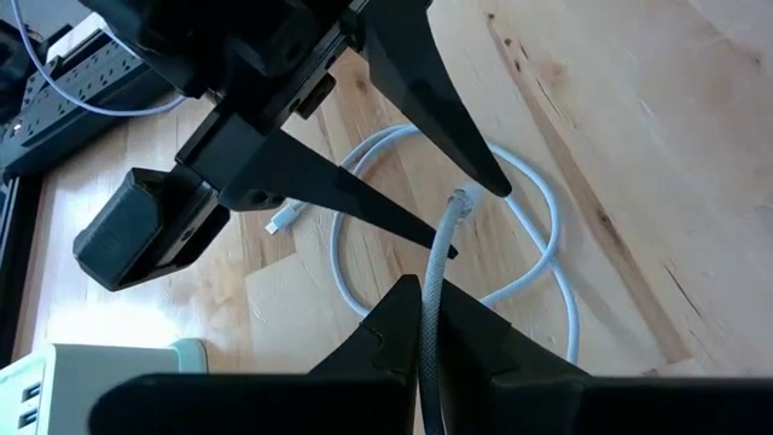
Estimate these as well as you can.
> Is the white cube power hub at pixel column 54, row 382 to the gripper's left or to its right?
left
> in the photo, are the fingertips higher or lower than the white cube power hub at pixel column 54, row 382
higher
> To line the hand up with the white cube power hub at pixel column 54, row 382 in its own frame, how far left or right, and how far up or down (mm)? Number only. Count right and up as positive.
-173, -83
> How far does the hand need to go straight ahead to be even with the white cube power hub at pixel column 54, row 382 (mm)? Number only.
53
